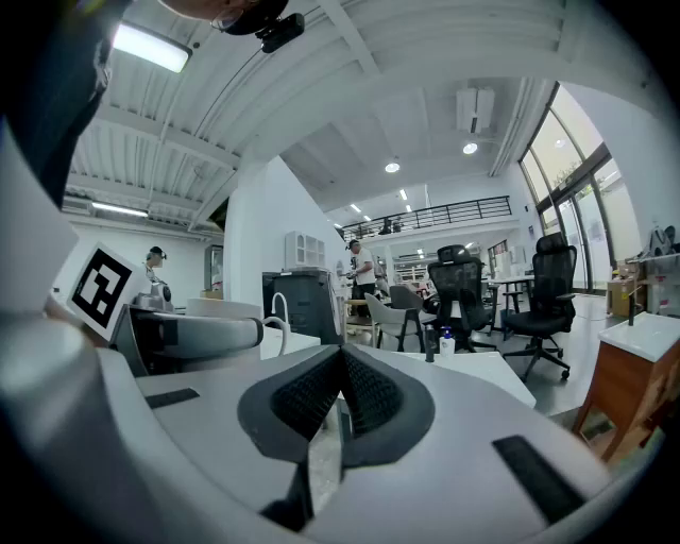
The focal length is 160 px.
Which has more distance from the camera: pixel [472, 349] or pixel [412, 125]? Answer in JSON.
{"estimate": "pixel [412, 125]"}
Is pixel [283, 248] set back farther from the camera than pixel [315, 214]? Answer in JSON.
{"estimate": false}
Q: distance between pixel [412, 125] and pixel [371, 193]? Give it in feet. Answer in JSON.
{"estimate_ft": 10.5}
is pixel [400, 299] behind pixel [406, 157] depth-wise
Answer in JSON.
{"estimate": false}
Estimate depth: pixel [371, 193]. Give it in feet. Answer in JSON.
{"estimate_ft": 21.8}
